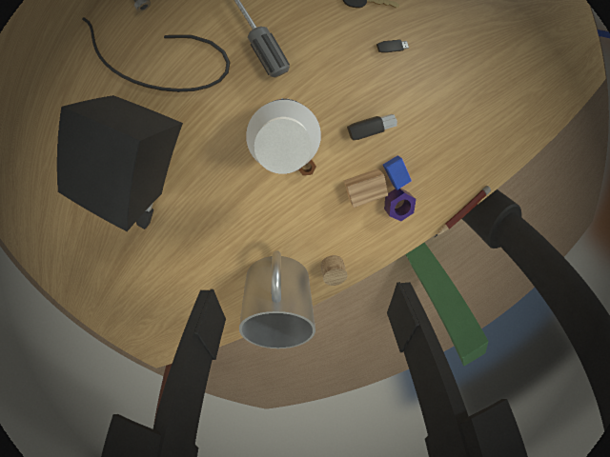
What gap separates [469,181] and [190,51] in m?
0.352

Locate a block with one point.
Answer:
(366,188)

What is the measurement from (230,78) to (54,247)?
17.98 inches

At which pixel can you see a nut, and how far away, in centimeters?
(310,169), 21.6 centimeters

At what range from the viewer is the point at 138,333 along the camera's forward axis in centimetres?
39.2

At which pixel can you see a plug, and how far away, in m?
[371,127], 0.187 m

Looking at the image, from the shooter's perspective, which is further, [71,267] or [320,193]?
[71,267]

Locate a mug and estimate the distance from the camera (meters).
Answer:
(289, 303), 0.223 meters

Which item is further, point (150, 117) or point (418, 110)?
point (418, 110)

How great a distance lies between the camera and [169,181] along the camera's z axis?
0.212 metres

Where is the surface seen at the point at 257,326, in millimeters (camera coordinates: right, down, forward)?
(-62, 127, 271)

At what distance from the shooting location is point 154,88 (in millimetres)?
152

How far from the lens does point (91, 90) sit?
0.135 meters

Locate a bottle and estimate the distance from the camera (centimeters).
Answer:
(283, 135), 10.8 centimeters

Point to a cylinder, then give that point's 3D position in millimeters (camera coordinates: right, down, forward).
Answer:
(334,270), at (35, 51, 269)

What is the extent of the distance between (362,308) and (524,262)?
189.3 centimetres

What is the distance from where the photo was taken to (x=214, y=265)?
11.13 inches

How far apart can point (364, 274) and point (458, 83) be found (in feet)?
0.921

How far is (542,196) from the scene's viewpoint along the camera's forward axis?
1410mm

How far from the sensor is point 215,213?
0.788 ft

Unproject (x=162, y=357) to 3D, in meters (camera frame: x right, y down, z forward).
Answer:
(-0.394, 0.357, 0.464)

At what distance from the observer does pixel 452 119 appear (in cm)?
19.4

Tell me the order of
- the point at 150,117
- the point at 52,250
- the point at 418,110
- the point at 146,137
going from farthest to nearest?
1. the point at 52,250
2. the point at 418,110
3. the point at 150,117
4. the point at 146,137
